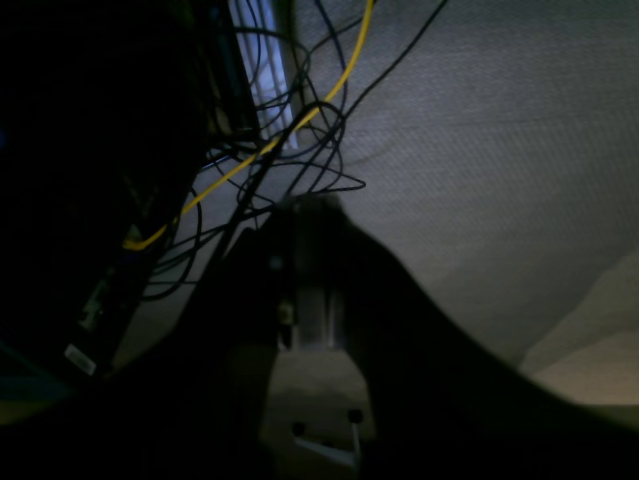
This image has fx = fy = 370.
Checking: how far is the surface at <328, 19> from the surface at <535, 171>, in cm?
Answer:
48.1 centimetres
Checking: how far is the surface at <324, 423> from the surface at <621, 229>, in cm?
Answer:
132.0 centimetres
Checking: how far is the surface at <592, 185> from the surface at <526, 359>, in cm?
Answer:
69.3 centimetres
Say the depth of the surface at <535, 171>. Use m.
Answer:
0.711 metres
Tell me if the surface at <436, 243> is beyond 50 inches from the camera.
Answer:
no
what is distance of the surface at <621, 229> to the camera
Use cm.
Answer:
79.8 centimetres
